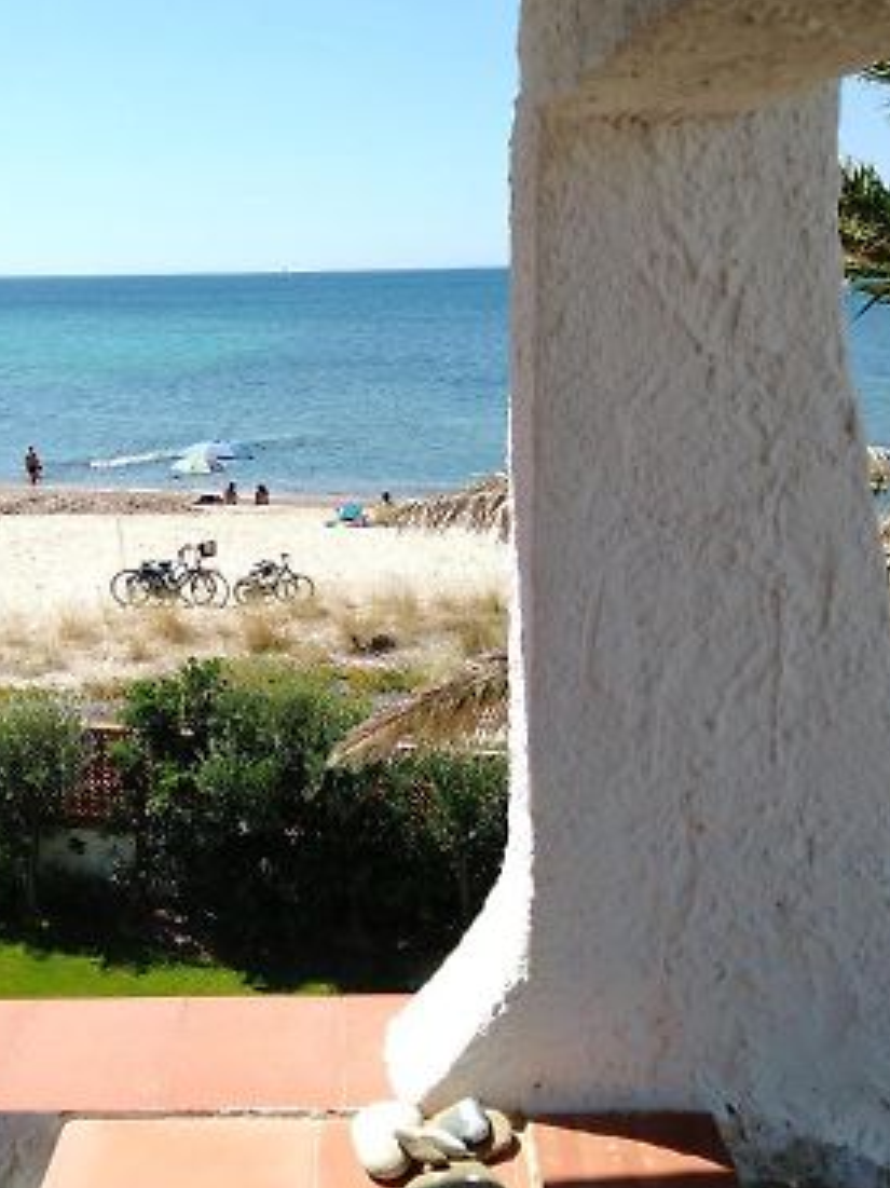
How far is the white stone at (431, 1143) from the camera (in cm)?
248.2
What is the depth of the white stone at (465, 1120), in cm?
252.6
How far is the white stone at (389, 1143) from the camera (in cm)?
255.3
